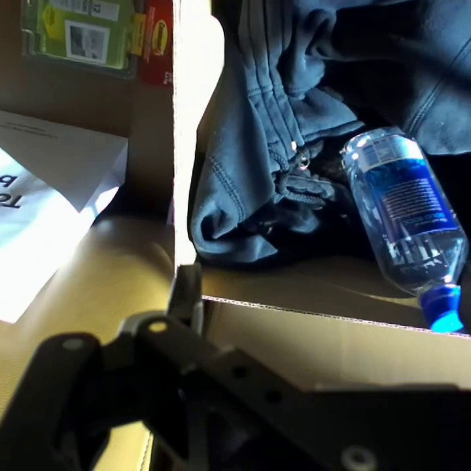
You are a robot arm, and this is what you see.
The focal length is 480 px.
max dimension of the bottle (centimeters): 18.2
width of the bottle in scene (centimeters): 6.8
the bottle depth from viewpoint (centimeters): 36.8
